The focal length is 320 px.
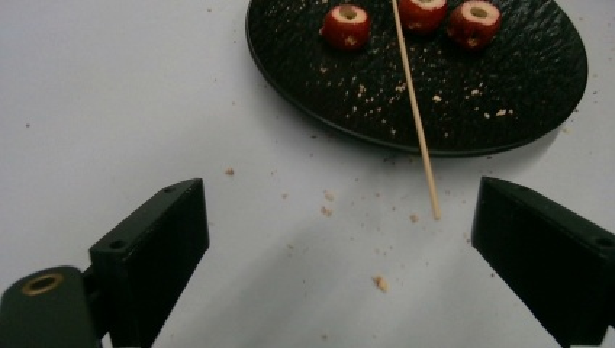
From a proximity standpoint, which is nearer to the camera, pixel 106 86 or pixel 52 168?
pixel 52 168

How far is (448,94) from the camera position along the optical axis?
18.3 centimetres

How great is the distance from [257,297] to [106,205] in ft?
0.290

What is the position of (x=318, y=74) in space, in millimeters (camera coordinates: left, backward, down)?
(-6, -184, -58)

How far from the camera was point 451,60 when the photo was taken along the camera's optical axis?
20.1cm

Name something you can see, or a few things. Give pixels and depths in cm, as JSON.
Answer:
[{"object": "black plate", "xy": [524, 94], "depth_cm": 17.8}, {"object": "wooden skewer", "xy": [417, 109], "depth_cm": 16.9}]

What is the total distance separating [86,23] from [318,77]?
177 millimetres

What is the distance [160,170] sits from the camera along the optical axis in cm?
16.5

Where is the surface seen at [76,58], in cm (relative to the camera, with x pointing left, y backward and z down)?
(15.2, -20.5, -7.6)

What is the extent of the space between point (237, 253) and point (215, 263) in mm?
10

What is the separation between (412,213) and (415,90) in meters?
0.076

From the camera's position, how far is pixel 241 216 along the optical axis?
0.502ft

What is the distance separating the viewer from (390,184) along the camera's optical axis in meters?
0.164

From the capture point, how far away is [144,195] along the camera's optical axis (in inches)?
6.21

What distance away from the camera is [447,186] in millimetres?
165

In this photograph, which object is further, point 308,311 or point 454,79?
point 454,79

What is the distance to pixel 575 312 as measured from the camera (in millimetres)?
65

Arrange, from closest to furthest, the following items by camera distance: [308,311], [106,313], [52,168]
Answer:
[106,313]
[308,311]
[52,168]
